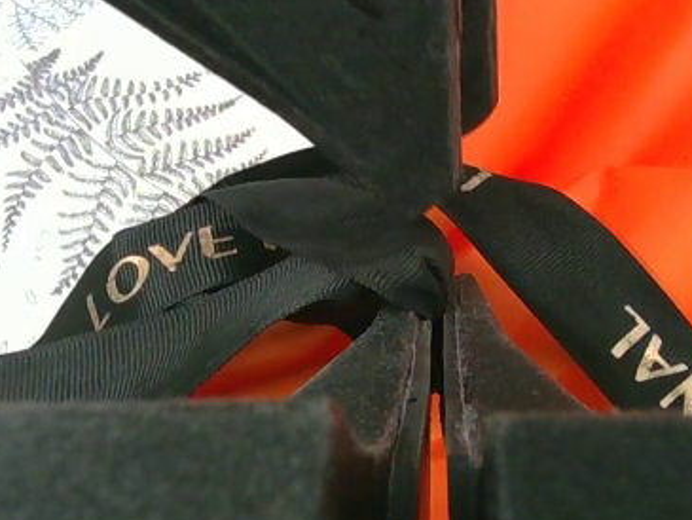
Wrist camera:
How far is the surface at [162, 185] away from the black ribbon at [165, 279]? A rough figure will do. Tell me briefly.

Somewhere around 14 cm.

which one is more distant the black ribbon at [165, 279] or the surface at [442, 295]
Tell me briefly.

The black ribbon at [165, 279], it's more distant.

How far does the surface at [353, 232] sit from the surface at [605, 198]? A rough figure will do. Tell me briefly.

Close to 9 cm.

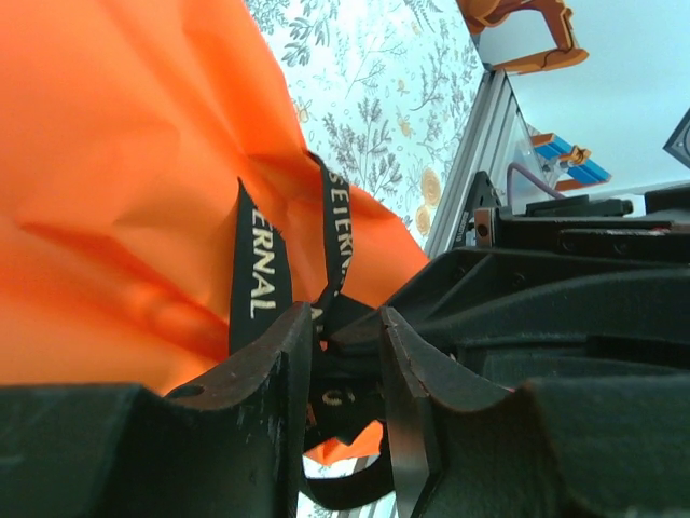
How far is the orange paper at [119, 162] away from the black ribbon at [259, 286]? A rough figure will do. Tell me briefly.

Somewhere around 7 cm.

which one is more distant the surface at [652, 339] or the black ribbon at [259, 286]
Tell me briefly.

The black ribbon at [259, 286], it's more distant.

How far does the surface at [30, 454] sit from the surface at [357, 494]? A rough figure will do. Tell me briefly.

Close to 14 cm.

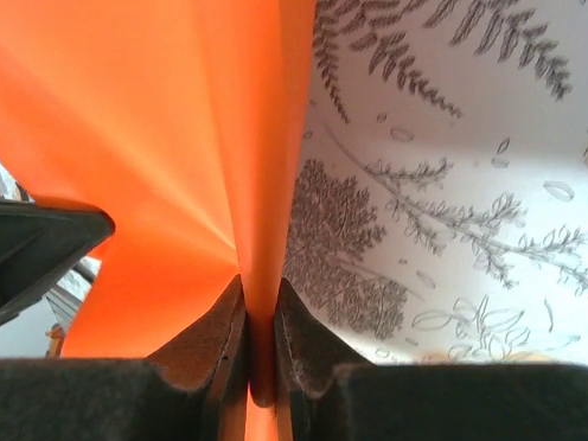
How far is the paper at [122, 85] away from the surface at [554, 181]? A rough figure will do. Tell me briefly.

Somewhere around 15 cm.

which one is more distant the paper at [122, 85] or the surface at [211, 327]
Tell me briefly.

The paper at [122, 85], it's more distant.

How far does the printed tabletop at [477, 157] sit from the surface at [211, 327]? A rough figure will do. Tell me briefly.

Close to 10 cm.

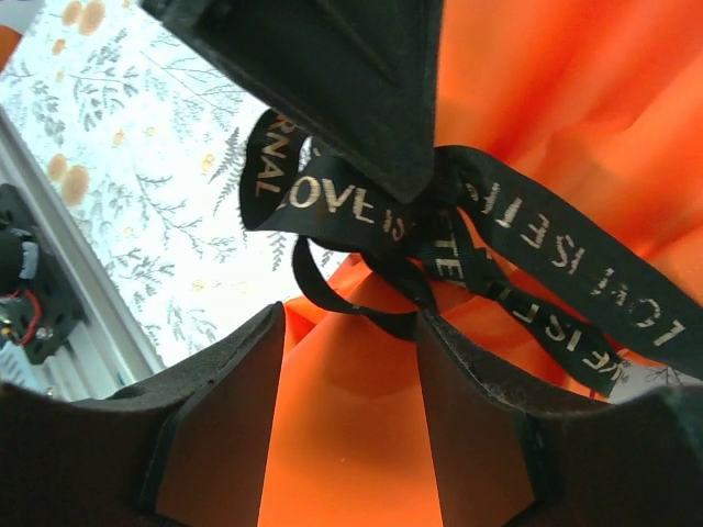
How far is the surface at [258, 93] away from the black ribbon at [527, 236]? A rough figure will do. Tell me briefly.

Somewhere around 9 cm.

which one is more distant the black ribbon at [527, 236] or the surface at [535, 493]
Tell me briefly.

The black ribbon at [527, 236], it's more distant.

How far does the surface at [615, 267] sit from the surface at [550, 421]? A rough figure will do. Tell me briefly.

Close to 11 cm.

